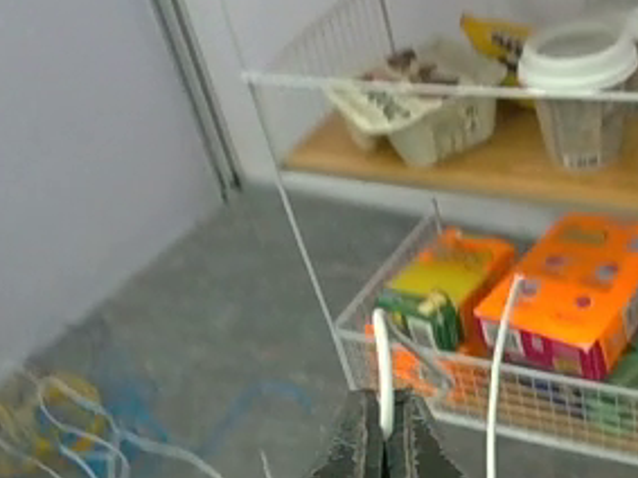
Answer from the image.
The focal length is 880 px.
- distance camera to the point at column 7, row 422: 0.904 m
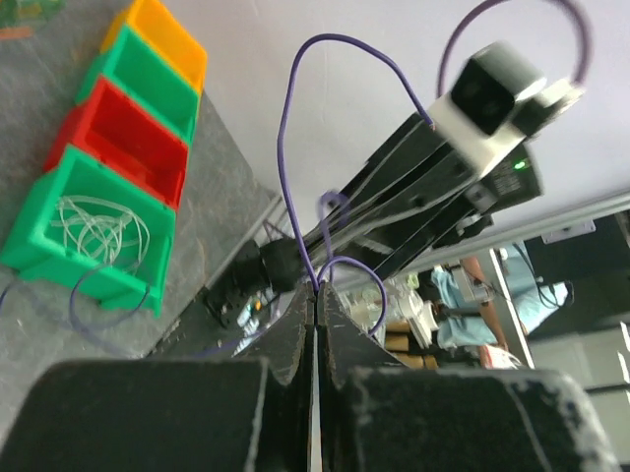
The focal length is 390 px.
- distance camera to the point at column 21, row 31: 0.467 m
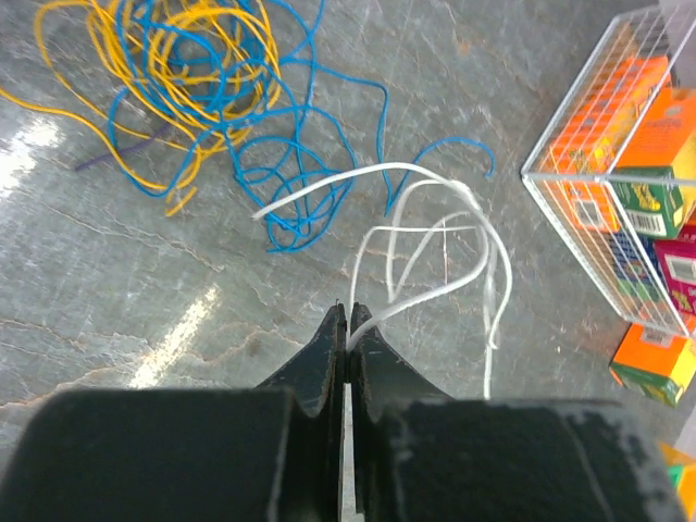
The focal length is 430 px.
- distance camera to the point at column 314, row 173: 0.286 m
